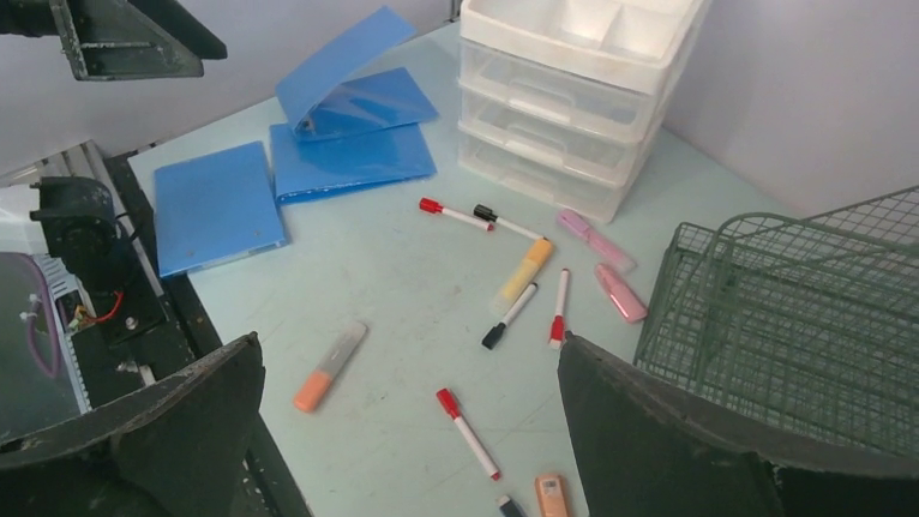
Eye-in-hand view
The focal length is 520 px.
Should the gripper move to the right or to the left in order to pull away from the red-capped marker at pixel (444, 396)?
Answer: left
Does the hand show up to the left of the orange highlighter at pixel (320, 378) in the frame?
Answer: no
